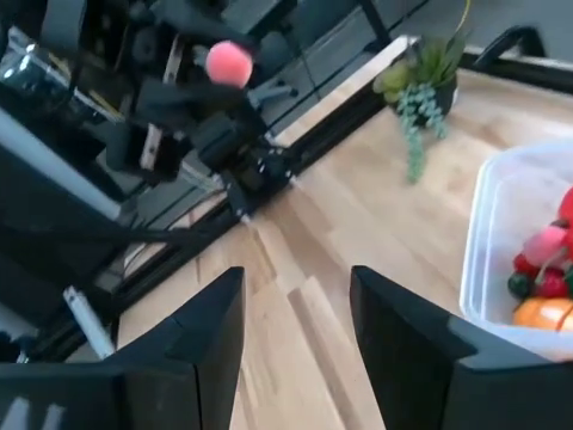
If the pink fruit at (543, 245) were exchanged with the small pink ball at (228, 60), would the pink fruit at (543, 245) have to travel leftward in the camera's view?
yes

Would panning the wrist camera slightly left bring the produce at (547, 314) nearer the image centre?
no

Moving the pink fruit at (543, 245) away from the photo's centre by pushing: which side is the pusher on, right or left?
left

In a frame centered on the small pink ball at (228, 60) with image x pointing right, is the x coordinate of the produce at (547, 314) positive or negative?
positive

